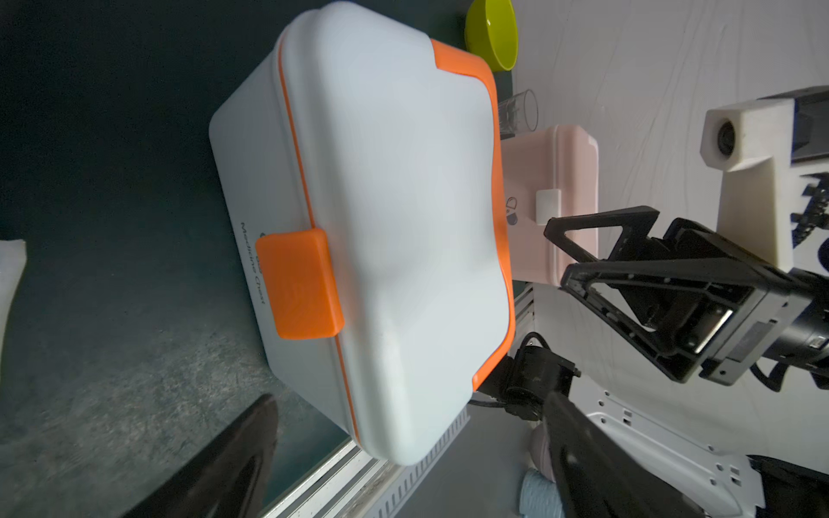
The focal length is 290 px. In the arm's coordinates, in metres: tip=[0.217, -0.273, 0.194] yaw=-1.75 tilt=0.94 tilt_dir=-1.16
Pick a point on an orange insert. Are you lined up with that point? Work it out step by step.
Orange insert: at (295, 260)
Where the gripper would land if lowered vertically: (226, 323)
Offset right in the picture ≈ -0.010 m, after correcting for the viewing angle (in raw pixels, the point is right of the landing spot)
Offset up in the picture ≈ 0.047 m
Picture right, in the arm's axes = (cos(yaw), sin(yaw)) = (cos(-1.75), sin(-1.75)) = (-0.178, -0.984)
Picture up, in the arm's axes = (-sin(yaw), cos(yaw)) = (0.984, -0.178)
Move = offset right × picture right + offset up × picture up = -0.010 × (-0.178, -0.984) + 0.047 × (0.984, -0.178) = (0.048, 0.001) m
Target = tip + move = (0.217, -0.273) + (0.048, 0.001) = (0.265, -0.272) m
Length of the move = √(0.048² + 0.001²) = 0.048 m
Lined up (within 0.02 m)? 0.048 ≥ 0.02, so no
